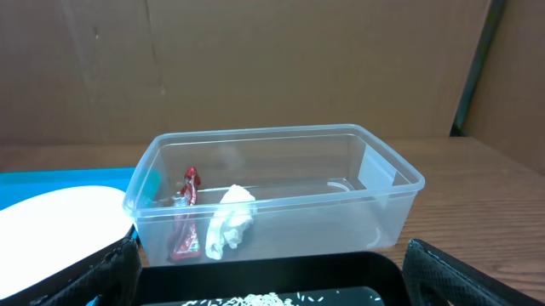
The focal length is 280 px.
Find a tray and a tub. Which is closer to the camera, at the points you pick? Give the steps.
Tray: pixel (282, 265), depth ≈ 27.1 cm
Tub: pixel (375, 170), depth ≈ 39.8 cm
Compare the depths: 27.1 < 39.8
Closer to the camera: tray
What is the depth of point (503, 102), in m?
0.589
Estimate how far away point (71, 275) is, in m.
0.066
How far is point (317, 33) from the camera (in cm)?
55.5
